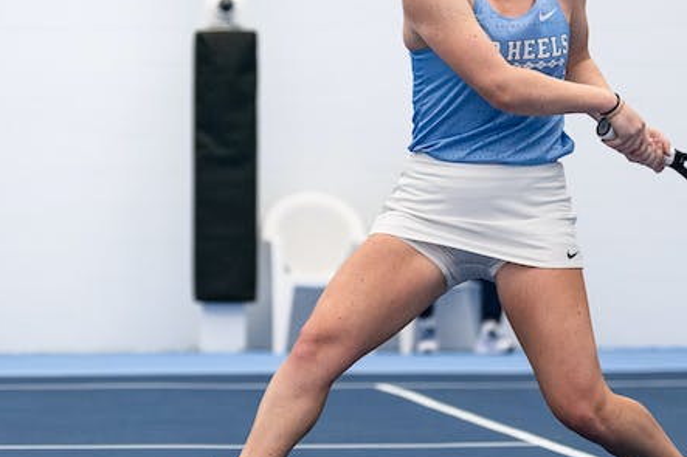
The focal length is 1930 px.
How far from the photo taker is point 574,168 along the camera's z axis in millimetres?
13005

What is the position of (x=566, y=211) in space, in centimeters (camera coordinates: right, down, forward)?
(50, -4, 438)

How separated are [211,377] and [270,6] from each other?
3221 mm

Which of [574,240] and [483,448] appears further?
[483,448]

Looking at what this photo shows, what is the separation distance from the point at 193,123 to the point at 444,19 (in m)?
8.29

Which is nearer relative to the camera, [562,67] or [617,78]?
[562,67]

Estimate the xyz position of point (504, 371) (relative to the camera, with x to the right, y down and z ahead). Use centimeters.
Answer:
(91, 81, 1096)

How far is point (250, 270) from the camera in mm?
12335

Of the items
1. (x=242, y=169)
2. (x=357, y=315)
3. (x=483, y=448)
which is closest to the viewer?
(x=357, y=315)

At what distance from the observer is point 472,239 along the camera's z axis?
4266 mm

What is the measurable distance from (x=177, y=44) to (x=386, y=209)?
27.6 ft

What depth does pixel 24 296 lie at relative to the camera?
12653 mm

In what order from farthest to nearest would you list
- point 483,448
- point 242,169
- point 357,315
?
point 242,169, point 483,448, point 357,315

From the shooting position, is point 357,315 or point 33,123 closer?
point 357,315

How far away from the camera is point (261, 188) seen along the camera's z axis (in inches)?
504

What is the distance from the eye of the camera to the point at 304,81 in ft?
42.0

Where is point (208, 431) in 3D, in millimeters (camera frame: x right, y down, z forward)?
(-529, 797, 7557)

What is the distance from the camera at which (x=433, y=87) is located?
432cm

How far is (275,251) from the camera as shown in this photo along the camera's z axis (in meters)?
12.3

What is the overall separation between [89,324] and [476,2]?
876cm

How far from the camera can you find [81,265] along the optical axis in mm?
12689

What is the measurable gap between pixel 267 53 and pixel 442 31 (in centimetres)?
867

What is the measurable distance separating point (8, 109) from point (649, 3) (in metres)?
4.35
